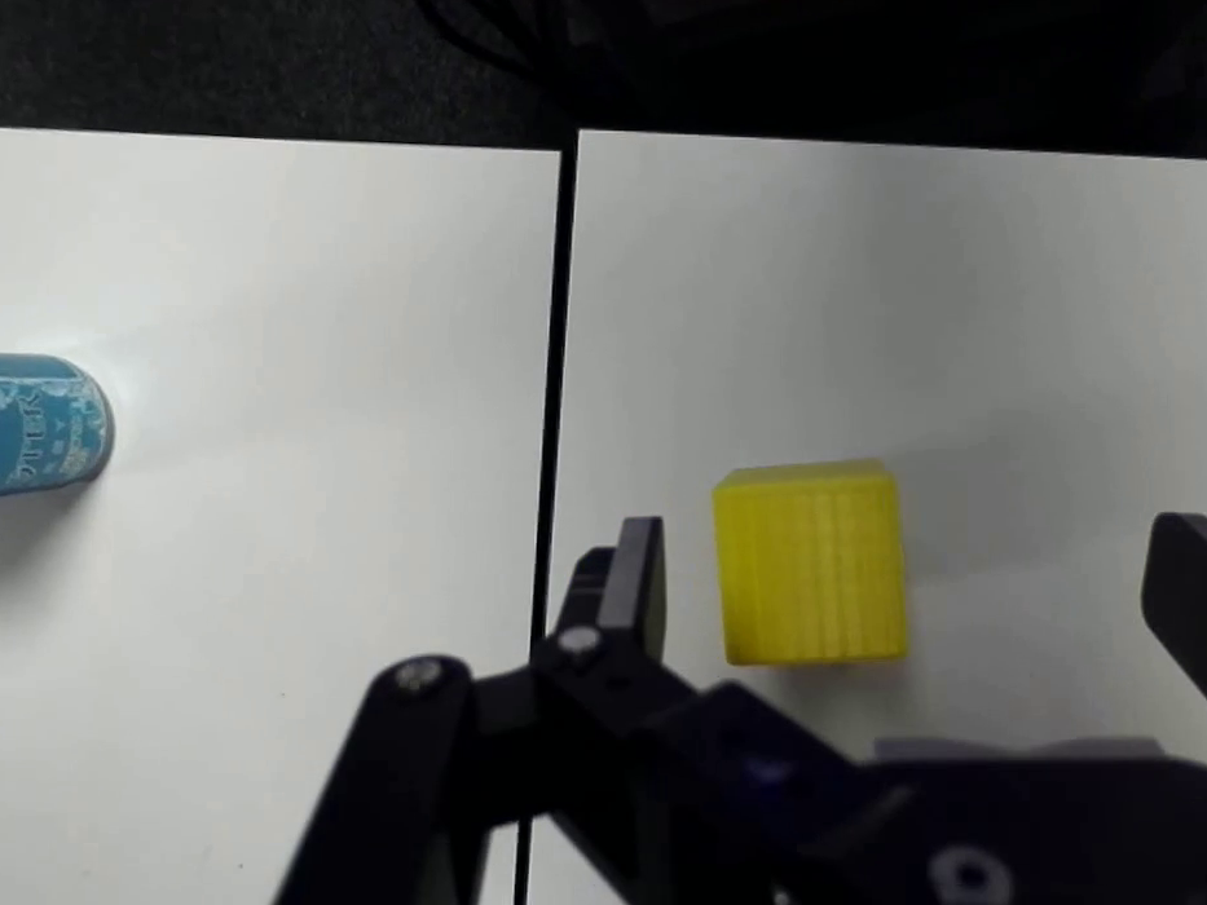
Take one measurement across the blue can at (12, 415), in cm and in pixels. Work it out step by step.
True span ≈ 6.0 cm
Edges: (12, 354), (12, 493)
Apparent span = 493 - 354 = 139 px
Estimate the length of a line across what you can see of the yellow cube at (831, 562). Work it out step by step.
True span ≈ 4.8 cm
Edges: (719, 571), (902, 557)
Apparent span = √((902 - 719)² + (571 - 557)²) = 184 px
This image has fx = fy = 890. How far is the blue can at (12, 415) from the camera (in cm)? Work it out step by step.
Depth = focal length × true span / apparent span = 890 × 6.0 / 139 = 38.4 cm
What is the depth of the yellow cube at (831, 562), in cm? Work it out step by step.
Depth = focal length × true span / apparent span = 890 × 4.8 / 184 = 23.2 cm
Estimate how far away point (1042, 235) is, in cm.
36.5
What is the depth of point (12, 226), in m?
0.427
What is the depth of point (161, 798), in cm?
43.5
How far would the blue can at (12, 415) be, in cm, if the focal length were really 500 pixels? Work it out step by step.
Depth = focal length × true span / apparent span = 500 × 6.0 / 139 = 21.6 cm
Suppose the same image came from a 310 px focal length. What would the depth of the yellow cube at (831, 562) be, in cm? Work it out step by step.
Depth = focal length × true span / apparent span = 310 × 4.8 / 184 = 8.1 cm
